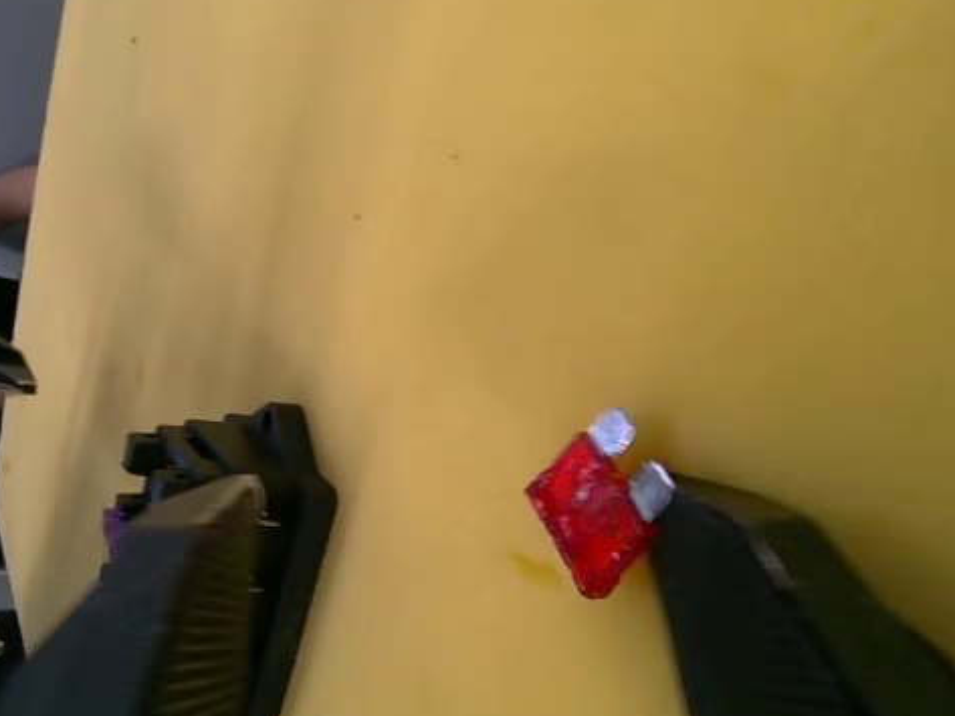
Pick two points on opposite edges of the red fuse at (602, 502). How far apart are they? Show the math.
Actual size ≈ 1.5 cm
Opposite edges: (558, 457), (646, 546)
Size in the image = sqrt((646 - 558)^2 + (546 - 457)^2) = 125 px
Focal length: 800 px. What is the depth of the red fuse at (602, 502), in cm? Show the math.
Depth = focal length * actual size / size in the image = 800 * 1.5 / 125 = 9.6 cm
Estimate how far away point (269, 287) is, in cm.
19.5
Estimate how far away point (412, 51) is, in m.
0.149
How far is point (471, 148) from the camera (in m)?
0.130
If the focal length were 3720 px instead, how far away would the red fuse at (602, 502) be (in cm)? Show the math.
Depth = focal length * actual size / size in the image = 3720 * 1.5 / 125 = 44.6 cm
